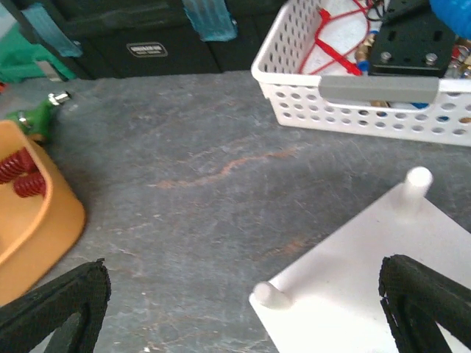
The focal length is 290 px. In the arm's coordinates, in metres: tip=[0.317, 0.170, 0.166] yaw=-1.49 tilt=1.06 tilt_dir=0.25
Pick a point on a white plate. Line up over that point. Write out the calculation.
White plate: at (353, 294)
Spot straight below the gripper: (293, 318)
Gap right in the image ~ 0.044 m
Gap up in the image ~ 0.014 m
Image right, in the arm's axes = (cos(yaw), sin(yaw)) = (cos(-1.49), sin(-1.49)) = (0.081, -0.997)
Image up, in the arm's axes = (-sin(yaw), cos(yaw)) = (0.997, 0.081)
Move = gap right * image right + gap up * image up = 0.044 * (0.081, -0.997) + 0.014 * (0.997, 0.081) = (0.018, -0.043) m
New position = tip + move = (0.317, 0.170) + (0.018, -0.043) = (0.335, 0.127) m
Length of the move = sqrt(0.018**2 + (-0.043)**2) = 0.047 m
Lined up before the move (within 0.02 m)? 0.047 >= 0.02, so no
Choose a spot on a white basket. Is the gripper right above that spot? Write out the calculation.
White basket: at (346, 110)
Spot straight below the gripper: (293, 318)
Gap right in the image ~ 0.067 m
Gap up in the image ~ 0.162 m
Image right, in the arm's axes = (cos(yaw), sin(yaw)) = (cos(-1.49), sin(-1.49)) = (0.081, -0.997)
Image up, in the arm's axes = (-sin(yaw), cos(yaw)) = (0.997, 0.081)
Move = gap right * image right + gap up * image up = 0.067 * (0.081, -0.997) + 0.162 * (0.997, 0.081) = (0.167, -0.054) m
New position = tip + move = (0.317, 0.170) + (0.167, -0.054) = (0.484, 0.116) m
Length of the move = sqrt(0.167**2 + (-0.054)**2) = 0.176 m
Lined up (within 0.02 m)? 0.176 >= 0.02, so no
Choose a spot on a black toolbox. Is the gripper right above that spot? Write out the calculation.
Black toolbox: at (147, 44)
Spot straight below the gripper: (293, 318)
Gap right in the image ~ -0.150 m
Gap up in the image ~ 0.321 m
Image right, in the arm's axes = (cos(yaw), sin(yaw)) = (cos(-1.49), sin(-1.49)) = (0.081, -0.997)
Image up, in the arm's axes = (-sin(yaw), cos(yaw)) = (0.997, 0.081)
Move = gap right * image right + gap up * image up = -0.150 * (0.081, -0.997) + 0.321 * (0.997, 0.081) = (0.308, 0.176) m
New position = tip + move = (0.317, 0.170) + (0.308, 0.176) = (0.625, 0.346) m
Length of the move = sqrt(0.308**2 + 0.176**2) = 0.355 m
Lined up (within 0.02 m)? 0.355 >= 0.02, so no
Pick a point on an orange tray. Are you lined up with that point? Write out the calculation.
Orange tray: at (51, 213)
Spot straight below the gripper: (293, 318)
Gap right in the image ~ -0.223 m
Gap up in the image ~ 0.093 m
Image right, in the arm's axes = (cos(yaw), sin(yaw)) = (cos(-1.49), sin(-1.49)) = (0.081, -0.997)
Image up, in the arm's axes = (-sin(yaw), cos(yaw)) = (0.997, 0.081)
Move = gap right * image right + gap up * image up = -0.223 * (0.081, -0.997) + 0.093 * (0.997, 0.081) = (0.075, 0.230) m
New position = tip + move = (0.317, 0.170) + (0.075, 0.230) = (0.392, 0.400) m
Length of the move = sqrt(0.075**2 + 0.230**2) = 0.242 m
Lined up (within 0.02 m)? 0.242 >= 0.02, so no
